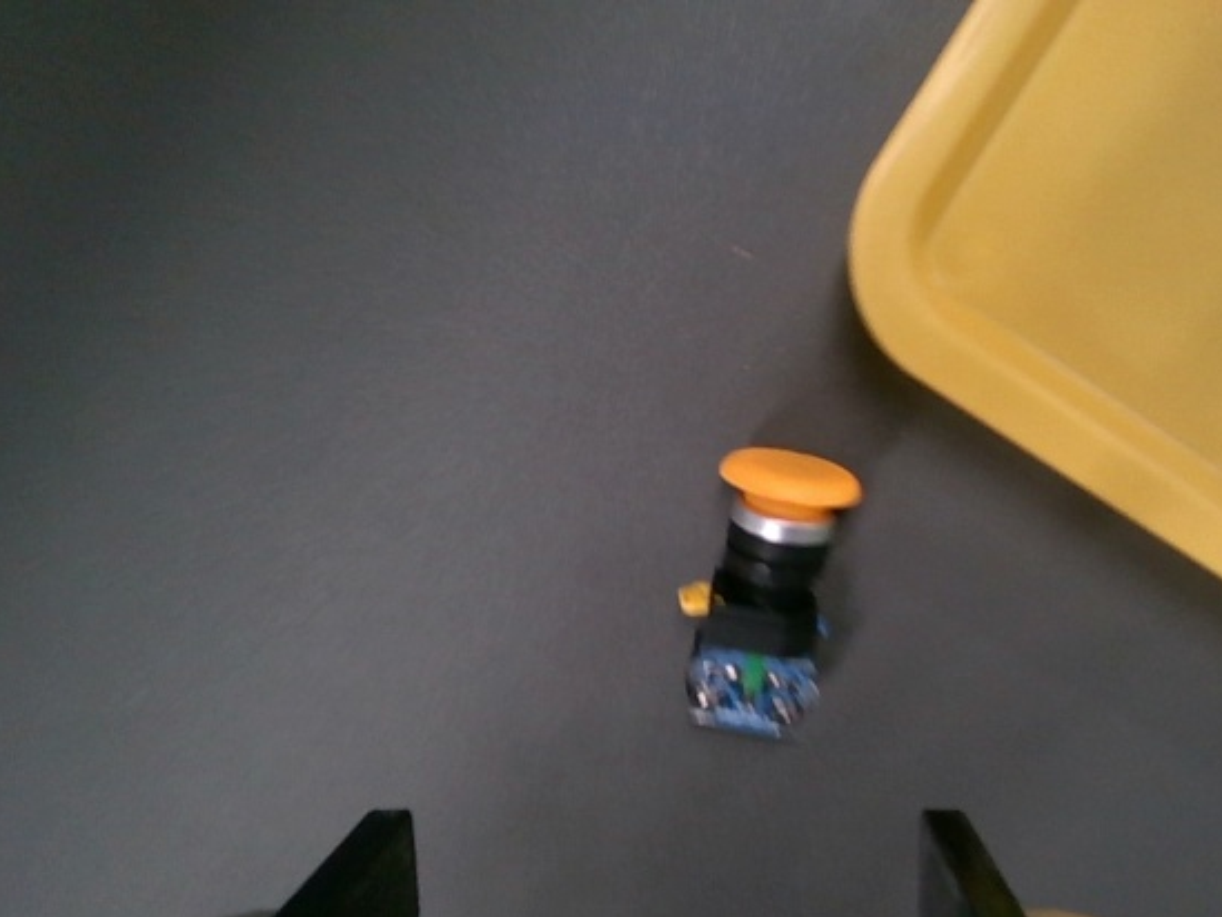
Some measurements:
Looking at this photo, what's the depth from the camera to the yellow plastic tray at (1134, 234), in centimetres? Roughly 22.9 cm.
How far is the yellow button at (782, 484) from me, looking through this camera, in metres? Looks like 0.217 m.
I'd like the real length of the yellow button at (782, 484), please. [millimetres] I'd guess 37 mm.
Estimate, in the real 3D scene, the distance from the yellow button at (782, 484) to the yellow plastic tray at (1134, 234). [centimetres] Around 11.8 cm, point to point.
